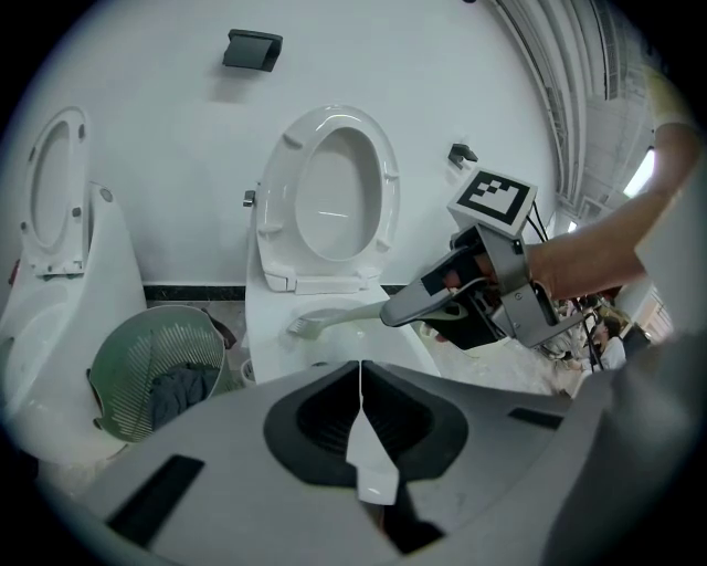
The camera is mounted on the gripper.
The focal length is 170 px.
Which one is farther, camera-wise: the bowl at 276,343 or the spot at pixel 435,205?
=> the spot at pixel 435,205
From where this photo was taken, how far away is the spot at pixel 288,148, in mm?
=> 268 mm
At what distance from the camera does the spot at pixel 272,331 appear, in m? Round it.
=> 0.28 m
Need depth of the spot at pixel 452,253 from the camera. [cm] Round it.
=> 13 cm
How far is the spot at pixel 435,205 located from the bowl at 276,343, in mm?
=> 1135 mm
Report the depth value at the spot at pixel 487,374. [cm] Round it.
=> 87 cm
